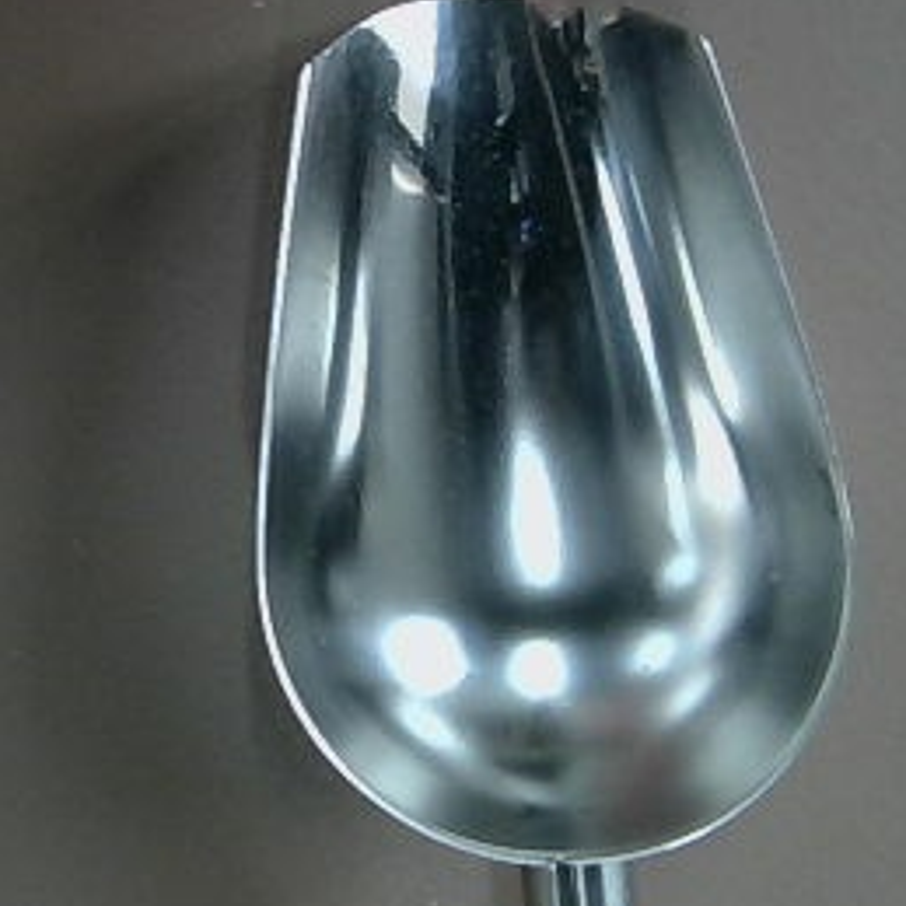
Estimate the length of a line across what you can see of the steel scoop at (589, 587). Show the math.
Actual span ≈ 9.8 cm
Edges: (257, 587), (851, 587)
Apparent span = 851 − 257 = 594 px
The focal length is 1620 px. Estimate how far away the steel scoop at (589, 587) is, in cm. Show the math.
Distance from the camera = focal length × actual span ÷ apparent span = 1620 × 9.8 ÷ 594 = 26.7 cm
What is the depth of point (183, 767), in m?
0.314
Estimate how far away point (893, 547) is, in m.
0.306
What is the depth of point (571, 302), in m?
0.282
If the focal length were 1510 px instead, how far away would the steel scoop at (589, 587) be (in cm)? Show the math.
Distance from the camera = focal length × actual span ÷ apparent span = 1510 × 9.8 ÷ 594 = 24.9 cm
